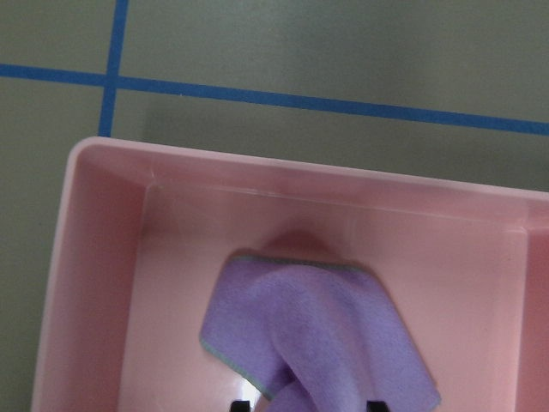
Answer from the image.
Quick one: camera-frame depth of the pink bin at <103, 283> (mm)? 259
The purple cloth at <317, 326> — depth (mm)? 244
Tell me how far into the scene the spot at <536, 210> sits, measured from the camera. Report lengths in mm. 250
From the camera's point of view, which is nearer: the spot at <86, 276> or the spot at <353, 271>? spot at <86, 276>
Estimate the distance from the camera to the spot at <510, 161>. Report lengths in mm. 319
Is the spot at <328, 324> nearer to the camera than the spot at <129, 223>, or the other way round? spot at <328, 324>
